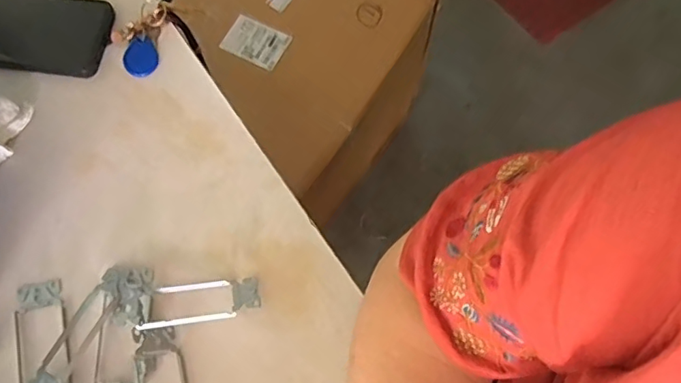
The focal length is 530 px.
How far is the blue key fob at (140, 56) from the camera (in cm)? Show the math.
Edges: (140, 36), (140, 77)
True size ~ 3.7 cm
Apparent size = 77 - 36 = 41 px
Depth = focal length * true size / apparent size = 530 * 3.7 / 41 = 47.8 cm
